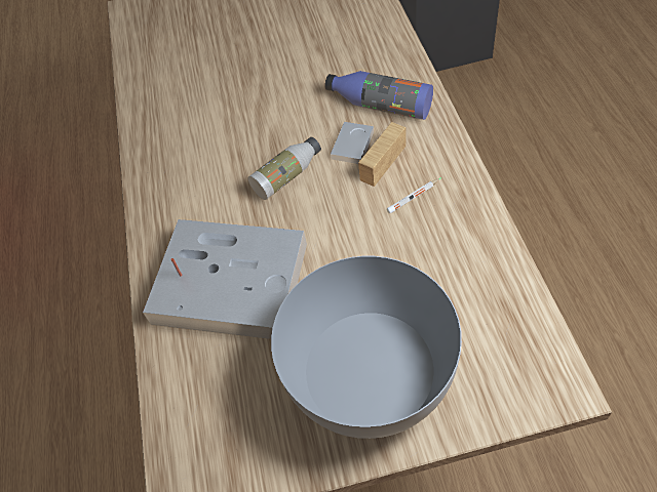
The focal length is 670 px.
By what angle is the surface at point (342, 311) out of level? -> 56 degrees.
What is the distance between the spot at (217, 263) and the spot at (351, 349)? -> 24.5 cm.
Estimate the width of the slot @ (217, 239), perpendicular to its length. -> 2.2 cm.
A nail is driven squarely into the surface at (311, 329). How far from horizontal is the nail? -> 31 degrees.
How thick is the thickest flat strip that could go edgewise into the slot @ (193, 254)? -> 1.6 cm.
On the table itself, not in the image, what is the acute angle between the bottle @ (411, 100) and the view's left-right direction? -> 22 degrees.
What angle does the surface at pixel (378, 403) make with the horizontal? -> 0 degrees.
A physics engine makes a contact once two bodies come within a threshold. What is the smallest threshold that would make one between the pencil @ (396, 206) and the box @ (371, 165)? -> 5.3 cm.
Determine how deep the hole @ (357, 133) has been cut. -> 0.3 cm.
